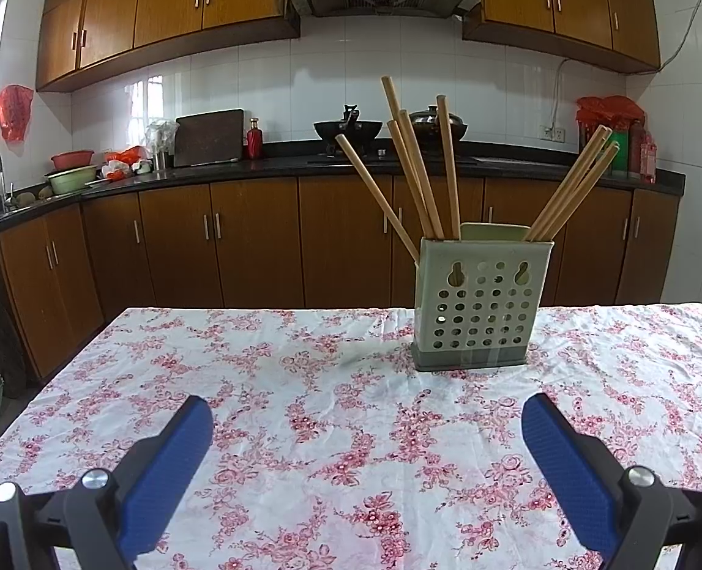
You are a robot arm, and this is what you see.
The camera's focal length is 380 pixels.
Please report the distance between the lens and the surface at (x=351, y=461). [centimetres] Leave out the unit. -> 26.1
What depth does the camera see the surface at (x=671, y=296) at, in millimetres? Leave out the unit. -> 1441
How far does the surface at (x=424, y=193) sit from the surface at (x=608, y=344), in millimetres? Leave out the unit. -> 330
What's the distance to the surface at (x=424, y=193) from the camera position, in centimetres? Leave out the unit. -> 28.4
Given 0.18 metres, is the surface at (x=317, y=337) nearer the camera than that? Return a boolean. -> False
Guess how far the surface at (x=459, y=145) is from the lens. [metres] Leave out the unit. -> 1.843
